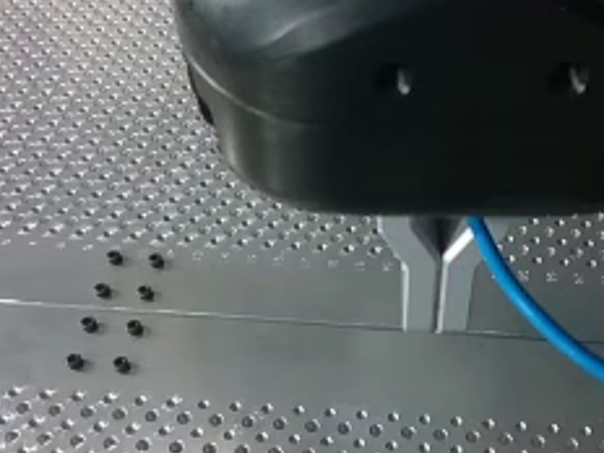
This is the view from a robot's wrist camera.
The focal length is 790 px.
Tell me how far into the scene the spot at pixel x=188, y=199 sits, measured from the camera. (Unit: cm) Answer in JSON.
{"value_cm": 63.0}

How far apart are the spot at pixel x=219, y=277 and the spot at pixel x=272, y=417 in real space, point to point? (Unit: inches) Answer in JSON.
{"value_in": 4.8}

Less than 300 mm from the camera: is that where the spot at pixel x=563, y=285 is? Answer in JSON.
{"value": false}

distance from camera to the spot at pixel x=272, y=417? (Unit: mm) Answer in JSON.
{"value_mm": 491}

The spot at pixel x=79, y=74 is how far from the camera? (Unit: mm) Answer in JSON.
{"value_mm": 749}

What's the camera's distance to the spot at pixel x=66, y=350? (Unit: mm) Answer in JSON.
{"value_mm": 536}

